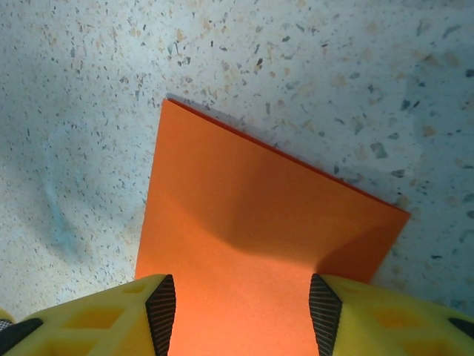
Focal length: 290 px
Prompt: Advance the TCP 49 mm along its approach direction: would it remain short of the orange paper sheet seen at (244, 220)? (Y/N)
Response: N

